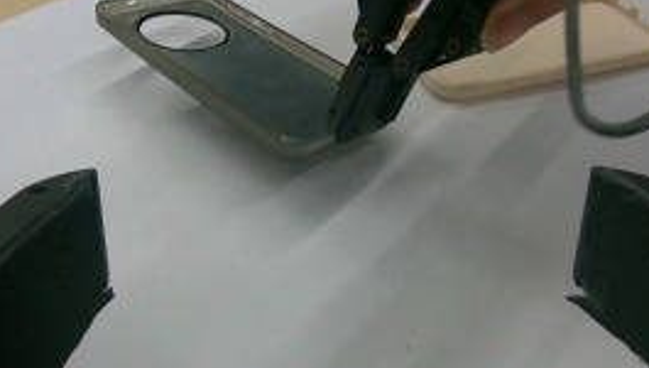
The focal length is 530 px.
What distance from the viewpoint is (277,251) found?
23.1cm

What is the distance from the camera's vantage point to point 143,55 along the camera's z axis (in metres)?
0.276

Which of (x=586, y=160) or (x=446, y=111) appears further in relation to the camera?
(x=446, y=111)

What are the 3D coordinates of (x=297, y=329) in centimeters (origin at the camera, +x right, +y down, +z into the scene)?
(-1.1, 5.5, 20.6)

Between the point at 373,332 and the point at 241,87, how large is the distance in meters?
0.134

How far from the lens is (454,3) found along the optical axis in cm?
18.8

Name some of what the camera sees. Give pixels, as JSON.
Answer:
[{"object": "beige phone case", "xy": [557, 52]}]

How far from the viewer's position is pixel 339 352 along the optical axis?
0.657ft

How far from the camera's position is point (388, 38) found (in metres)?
0.208

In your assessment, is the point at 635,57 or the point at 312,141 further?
the point at 635,57

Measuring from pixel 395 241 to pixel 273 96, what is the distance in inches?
3.63

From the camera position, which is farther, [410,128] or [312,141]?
[410,128]

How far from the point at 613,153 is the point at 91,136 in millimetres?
274

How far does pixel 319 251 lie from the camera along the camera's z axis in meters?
0.232

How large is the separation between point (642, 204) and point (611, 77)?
0.916 ft

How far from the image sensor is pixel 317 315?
8.27 inches

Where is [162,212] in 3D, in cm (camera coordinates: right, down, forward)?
(-7.5, 1.3, 24.5)

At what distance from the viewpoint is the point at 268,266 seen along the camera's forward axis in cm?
22.6
